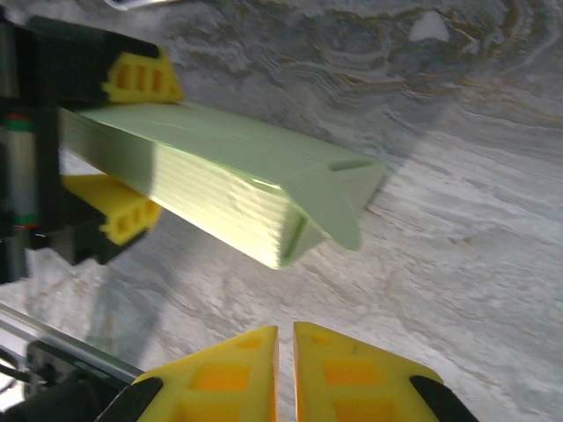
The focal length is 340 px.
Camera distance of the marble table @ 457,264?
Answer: I'd say 201 mm.
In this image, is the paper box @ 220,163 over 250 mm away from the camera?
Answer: nope
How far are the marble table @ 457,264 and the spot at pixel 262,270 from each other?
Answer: Around 131 mm.
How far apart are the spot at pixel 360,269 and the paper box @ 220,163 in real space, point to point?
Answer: Estimated: 145 mm.
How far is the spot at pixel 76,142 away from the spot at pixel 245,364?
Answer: ~162 mm
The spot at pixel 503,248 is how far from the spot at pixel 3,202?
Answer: That's roughly 235 mm.
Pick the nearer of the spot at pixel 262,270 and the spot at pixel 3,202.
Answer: The spot at pixel 3,202, I think.
